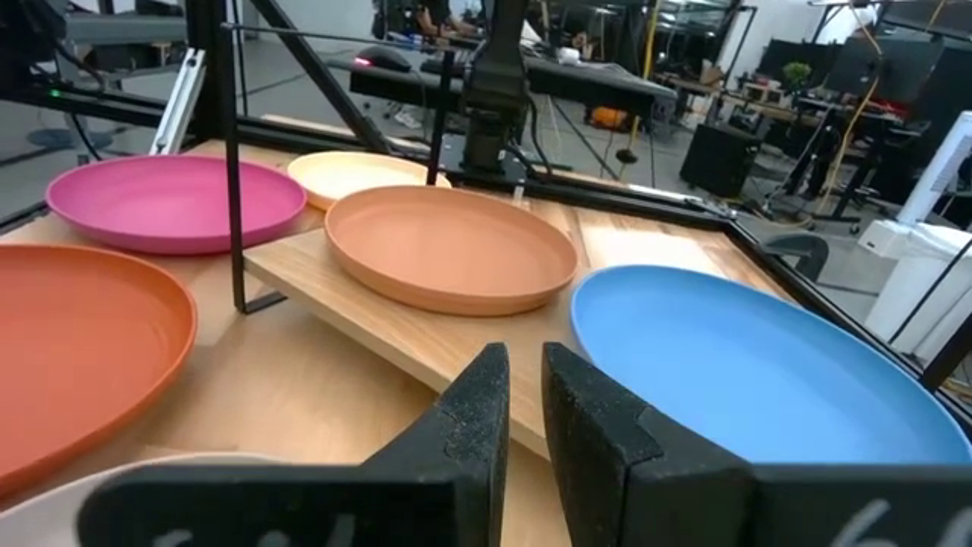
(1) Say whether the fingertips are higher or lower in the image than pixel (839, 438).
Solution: higher
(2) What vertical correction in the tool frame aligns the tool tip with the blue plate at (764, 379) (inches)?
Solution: down: 4.7
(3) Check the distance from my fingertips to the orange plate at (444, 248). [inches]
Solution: 11.2
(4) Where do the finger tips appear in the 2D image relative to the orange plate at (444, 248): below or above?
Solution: below
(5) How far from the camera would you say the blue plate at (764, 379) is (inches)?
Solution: 12.6
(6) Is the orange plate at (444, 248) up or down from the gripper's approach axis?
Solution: down
